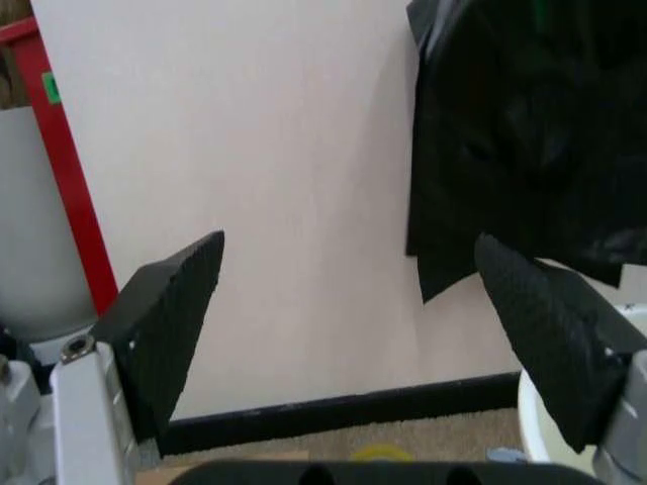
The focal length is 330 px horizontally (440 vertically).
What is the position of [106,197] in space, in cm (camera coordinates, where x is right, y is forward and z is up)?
(-32.9, 49.5, 5.5)

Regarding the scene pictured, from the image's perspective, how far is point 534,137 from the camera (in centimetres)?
40.1

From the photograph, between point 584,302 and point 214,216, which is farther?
point 214,216

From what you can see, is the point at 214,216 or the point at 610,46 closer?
the point at 610,46

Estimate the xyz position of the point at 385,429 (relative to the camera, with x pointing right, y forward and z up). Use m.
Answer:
(0.111, 0.576, -0.244)

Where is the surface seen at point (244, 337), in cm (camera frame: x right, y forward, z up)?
(-13.3, 55.4, -11.8)

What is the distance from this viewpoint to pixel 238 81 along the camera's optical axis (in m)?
0.45

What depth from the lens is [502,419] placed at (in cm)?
55.7

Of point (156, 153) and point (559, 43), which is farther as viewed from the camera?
point (156, 153)

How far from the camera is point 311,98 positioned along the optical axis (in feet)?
1.48

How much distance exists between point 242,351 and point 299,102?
0.32 meters

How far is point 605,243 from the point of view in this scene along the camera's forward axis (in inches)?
16.00

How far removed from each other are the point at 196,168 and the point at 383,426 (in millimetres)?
451

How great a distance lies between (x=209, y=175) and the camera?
48.3cm

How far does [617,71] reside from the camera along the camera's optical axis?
13.81 inches

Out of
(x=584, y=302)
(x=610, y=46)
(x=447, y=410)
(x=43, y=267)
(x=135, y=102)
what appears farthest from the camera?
(x=43, y=267)

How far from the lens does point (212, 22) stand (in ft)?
1.41

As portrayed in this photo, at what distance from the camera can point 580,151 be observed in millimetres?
388

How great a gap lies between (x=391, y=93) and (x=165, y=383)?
0.43 m

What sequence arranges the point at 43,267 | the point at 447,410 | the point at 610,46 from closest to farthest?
the point at 610,46, the point at 447,410, the point at 43,267

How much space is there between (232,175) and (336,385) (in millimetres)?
320

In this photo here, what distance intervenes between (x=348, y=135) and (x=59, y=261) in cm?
71.3
